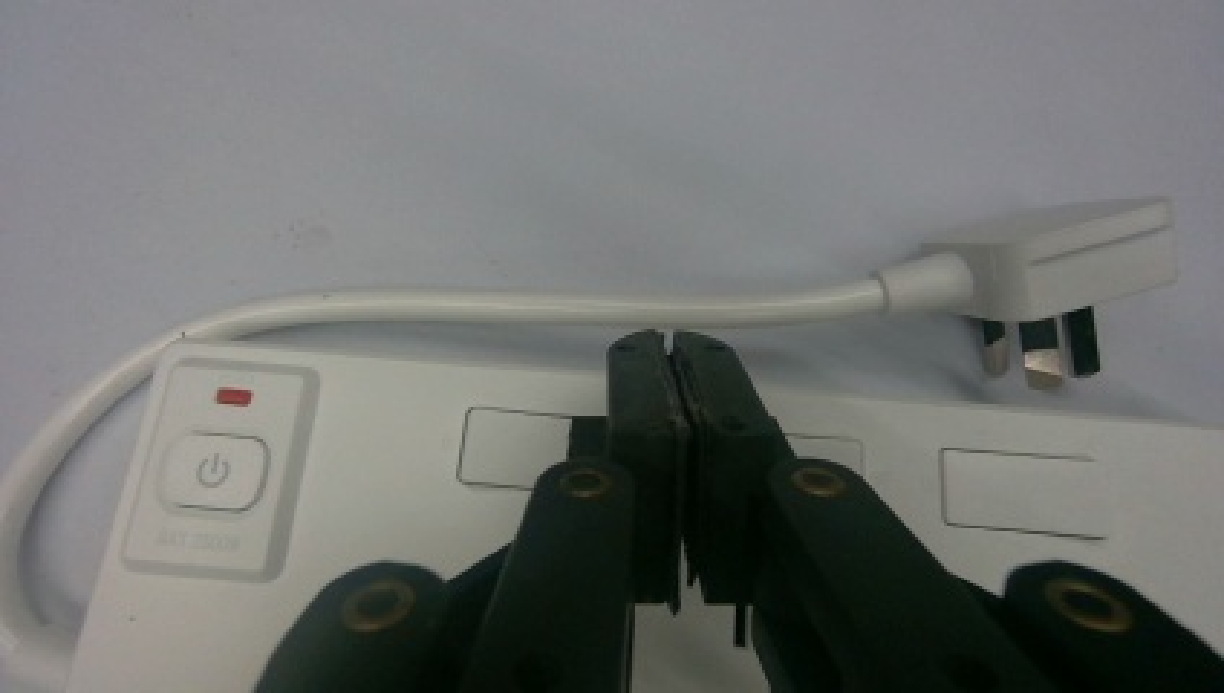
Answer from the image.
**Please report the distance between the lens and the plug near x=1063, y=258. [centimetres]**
Close to 11.4 cm.

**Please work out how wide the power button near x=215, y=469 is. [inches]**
I'd put it at 0.7 in.

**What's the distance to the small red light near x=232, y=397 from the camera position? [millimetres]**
Maybe 117 mm.

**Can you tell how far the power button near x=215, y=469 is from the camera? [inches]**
Roughly 4.5 in from the viewpoint.

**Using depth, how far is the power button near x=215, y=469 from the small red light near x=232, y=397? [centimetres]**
Roughly 1.3 cm.

